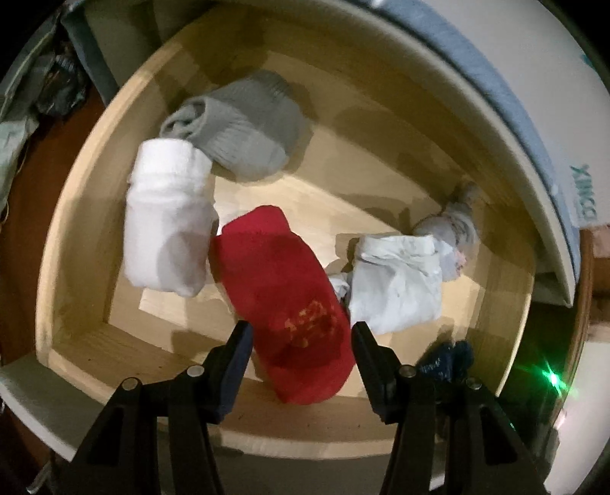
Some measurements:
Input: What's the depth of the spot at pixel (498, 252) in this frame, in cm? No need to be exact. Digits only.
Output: 24
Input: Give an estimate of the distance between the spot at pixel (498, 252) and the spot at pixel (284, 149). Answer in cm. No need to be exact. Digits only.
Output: 30
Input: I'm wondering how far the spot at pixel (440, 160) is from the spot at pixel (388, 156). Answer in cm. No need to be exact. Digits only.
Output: 8
